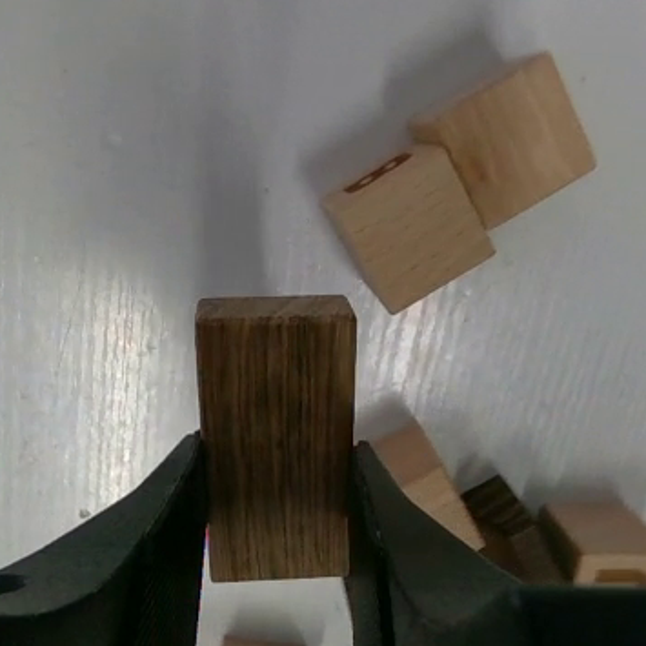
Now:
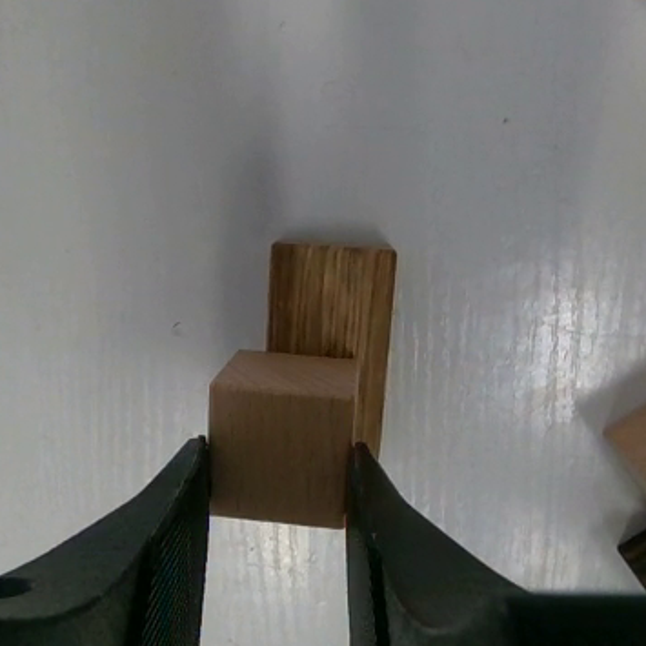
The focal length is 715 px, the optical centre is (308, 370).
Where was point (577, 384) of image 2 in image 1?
hidden
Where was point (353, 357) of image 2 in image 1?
moved
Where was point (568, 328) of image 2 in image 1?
hidden
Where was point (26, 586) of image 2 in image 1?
on the gripper
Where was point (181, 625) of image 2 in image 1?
on the gripper
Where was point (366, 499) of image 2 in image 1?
on the gripper
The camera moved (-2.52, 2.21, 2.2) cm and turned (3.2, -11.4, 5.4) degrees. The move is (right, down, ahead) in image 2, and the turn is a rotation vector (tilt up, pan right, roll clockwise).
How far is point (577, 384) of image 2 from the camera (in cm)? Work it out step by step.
In image 1: hidden, so can't triangulate
Depth ~ 18.5 cm
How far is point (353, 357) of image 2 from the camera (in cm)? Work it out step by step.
In image 1: it moved, so can't triangulate
Depth ~ 17.2 cm
